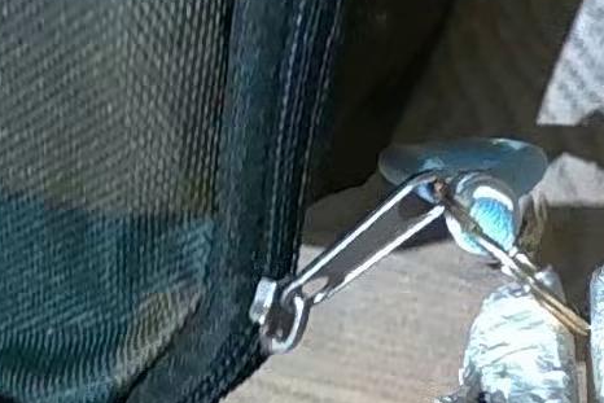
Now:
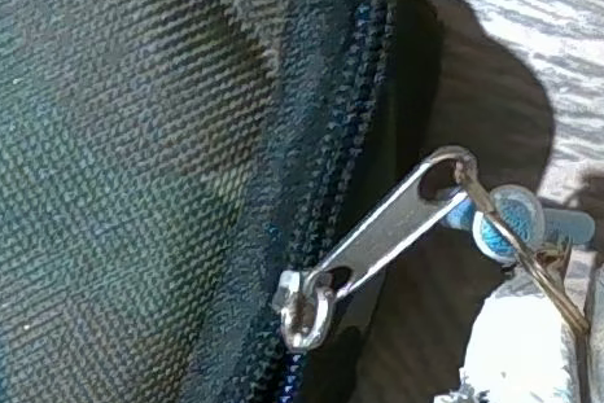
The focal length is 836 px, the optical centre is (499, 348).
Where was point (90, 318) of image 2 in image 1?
out of view
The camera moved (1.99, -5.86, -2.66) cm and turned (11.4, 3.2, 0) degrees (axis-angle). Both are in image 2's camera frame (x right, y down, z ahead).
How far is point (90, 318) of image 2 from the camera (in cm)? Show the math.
Same point in image 1: out of view, so can't triangulate
Depth ~ 10.9 cm
